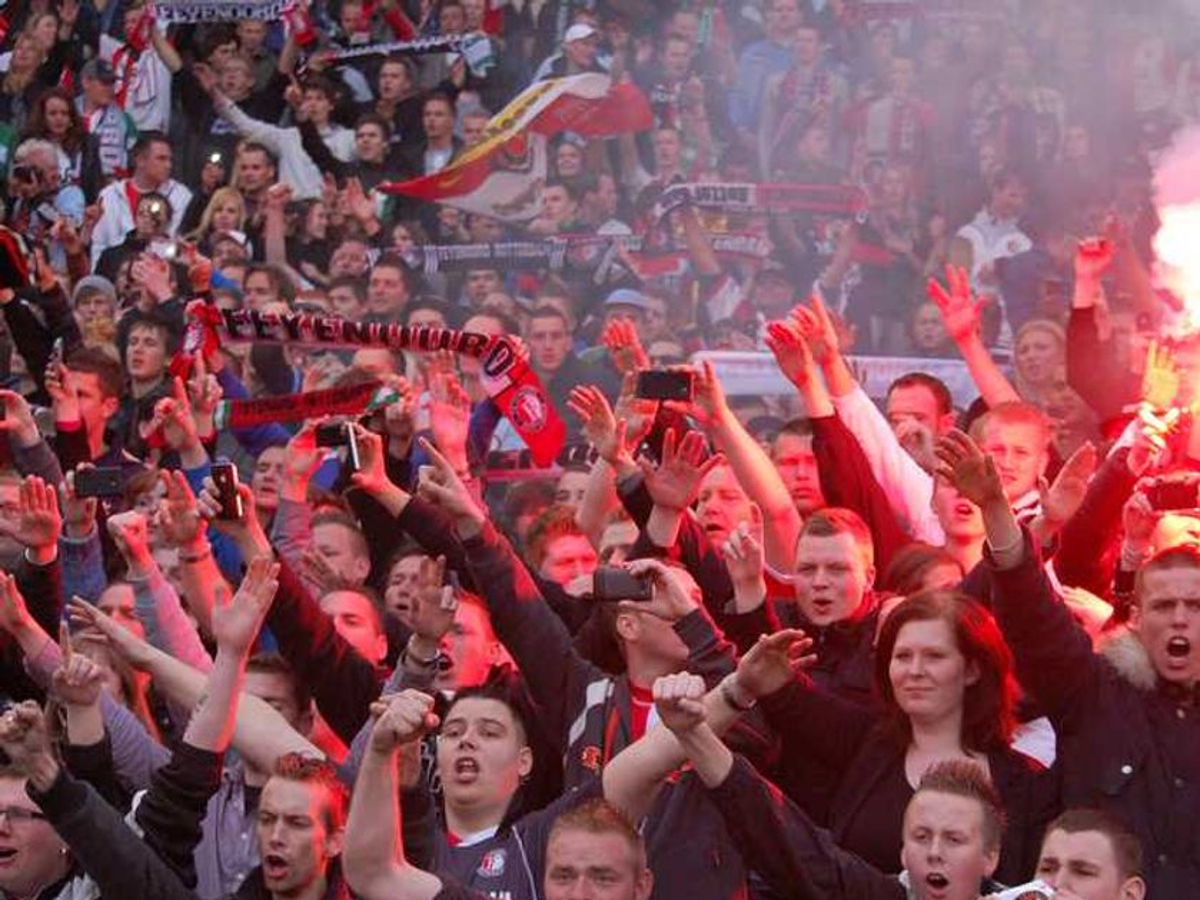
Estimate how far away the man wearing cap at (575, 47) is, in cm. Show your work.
Edge pixels: (536, 69), (607, 69)
Actual size ≈ 33.0 cm
Apparent size = 607 - 536 = 71 px
Focal length ≈ 4990 px
Distance from the camera = focal length * actual size / apparent size = 4990 * 33.0 / 71 = 2319.3 cm
